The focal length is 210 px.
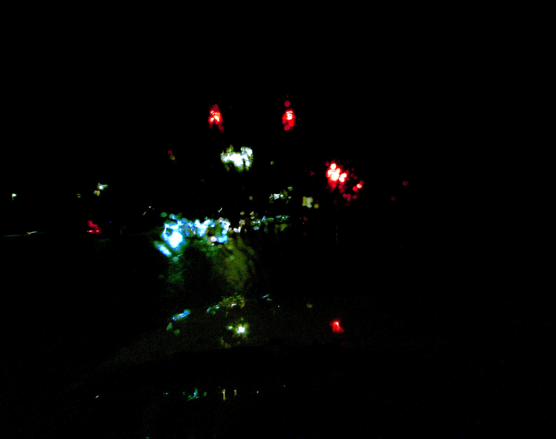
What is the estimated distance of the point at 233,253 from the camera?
31.0ft

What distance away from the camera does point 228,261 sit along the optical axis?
7.61m

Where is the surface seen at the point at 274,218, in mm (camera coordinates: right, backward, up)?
(-2610, -70846, -150)

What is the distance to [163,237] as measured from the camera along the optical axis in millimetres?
24670

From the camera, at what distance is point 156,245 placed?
12770mm

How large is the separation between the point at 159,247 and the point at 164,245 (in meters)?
1.13

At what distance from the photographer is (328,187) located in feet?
32.1

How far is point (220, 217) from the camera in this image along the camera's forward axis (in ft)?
64.6

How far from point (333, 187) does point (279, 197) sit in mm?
42838

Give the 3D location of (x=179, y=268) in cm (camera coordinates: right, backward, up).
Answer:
(-324, -661, -157)

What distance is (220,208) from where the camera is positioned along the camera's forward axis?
19.9 m

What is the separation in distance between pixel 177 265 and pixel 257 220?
166 feet

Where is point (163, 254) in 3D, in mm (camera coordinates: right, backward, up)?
(-5235, -9161, -1585)

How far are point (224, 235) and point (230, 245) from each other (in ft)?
27.7

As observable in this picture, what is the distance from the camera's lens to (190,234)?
62.2ft

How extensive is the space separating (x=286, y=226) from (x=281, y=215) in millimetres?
3941

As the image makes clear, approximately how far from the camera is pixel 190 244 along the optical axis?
61.7ft
